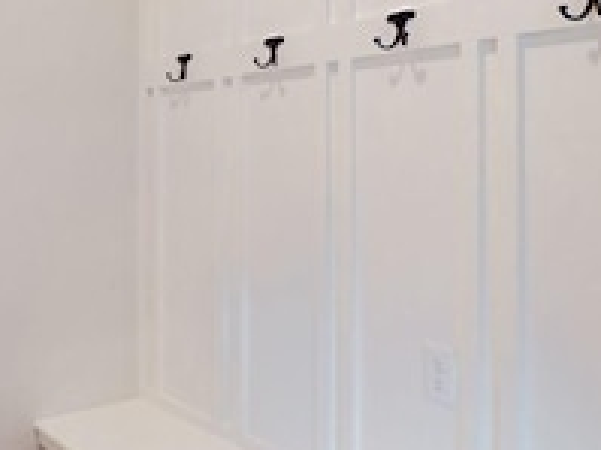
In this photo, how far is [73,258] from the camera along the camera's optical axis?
2.29m

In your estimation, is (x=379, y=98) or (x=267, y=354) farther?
(x=267, y=354)

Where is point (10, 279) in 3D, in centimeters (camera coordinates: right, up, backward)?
(-87, -16, -215)

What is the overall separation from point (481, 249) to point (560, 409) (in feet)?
1.00

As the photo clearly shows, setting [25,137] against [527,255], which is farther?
[25,137]

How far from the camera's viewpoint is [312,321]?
6.23ft

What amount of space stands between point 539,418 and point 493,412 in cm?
9

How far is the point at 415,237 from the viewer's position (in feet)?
5.45

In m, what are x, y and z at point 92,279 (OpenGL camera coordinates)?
(-0.68, -0.17, -2.34)

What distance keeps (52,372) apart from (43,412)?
120mm

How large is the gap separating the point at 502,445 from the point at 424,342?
0.24m

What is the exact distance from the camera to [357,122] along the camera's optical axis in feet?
5.75

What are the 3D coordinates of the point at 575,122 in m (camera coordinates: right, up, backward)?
(0.46, 0.19, -1.41)

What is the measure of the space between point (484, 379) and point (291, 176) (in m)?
0.66

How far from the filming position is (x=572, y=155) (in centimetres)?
141

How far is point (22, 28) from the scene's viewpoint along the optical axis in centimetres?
211

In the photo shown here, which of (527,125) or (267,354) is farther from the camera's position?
(267,354)

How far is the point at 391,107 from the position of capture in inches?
66.3

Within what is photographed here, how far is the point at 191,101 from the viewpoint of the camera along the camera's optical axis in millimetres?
2196

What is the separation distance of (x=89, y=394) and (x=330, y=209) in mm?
1067

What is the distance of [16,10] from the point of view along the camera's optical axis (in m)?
2.09
